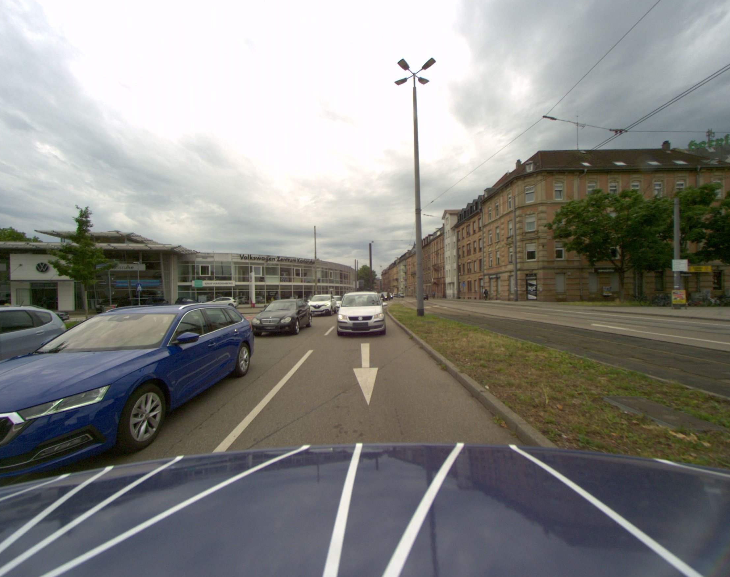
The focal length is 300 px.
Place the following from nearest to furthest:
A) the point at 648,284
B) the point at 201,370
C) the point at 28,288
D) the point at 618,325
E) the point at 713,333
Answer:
the point at 201,370 < the point at 713,333 < the point at 618,325 < the point at 28,288 < the point at 648,284

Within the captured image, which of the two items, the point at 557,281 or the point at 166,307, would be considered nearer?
the point at 166,307

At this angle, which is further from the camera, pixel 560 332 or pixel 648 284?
pixel 648 284

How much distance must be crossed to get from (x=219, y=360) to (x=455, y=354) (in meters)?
5.20

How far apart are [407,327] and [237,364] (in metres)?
8.64

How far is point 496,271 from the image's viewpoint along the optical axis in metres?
43.2

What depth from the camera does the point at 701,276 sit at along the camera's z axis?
3596 cm

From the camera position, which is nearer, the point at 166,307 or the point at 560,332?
the point at 560,332

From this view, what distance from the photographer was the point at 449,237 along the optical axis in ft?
205

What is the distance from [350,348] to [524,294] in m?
34.2

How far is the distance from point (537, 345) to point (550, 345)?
0.35 meters

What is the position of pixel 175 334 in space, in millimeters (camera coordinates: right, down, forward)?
(-2587, 635, 4028)

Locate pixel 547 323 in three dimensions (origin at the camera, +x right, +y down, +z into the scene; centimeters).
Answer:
(859, 164, 1422)

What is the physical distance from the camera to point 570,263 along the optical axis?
35448mm

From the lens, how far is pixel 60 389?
2.70m

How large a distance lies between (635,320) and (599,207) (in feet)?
50.3

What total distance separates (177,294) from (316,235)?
2123cm

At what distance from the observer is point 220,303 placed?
1429 inches

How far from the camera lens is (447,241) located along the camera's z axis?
63985 millimetres

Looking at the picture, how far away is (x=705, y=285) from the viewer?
1419 inches

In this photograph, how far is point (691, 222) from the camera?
26293mm

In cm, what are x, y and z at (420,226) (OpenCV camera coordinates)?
(317, -353, 1723)

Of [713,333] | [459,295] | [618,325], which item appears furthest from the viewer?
[459,295]
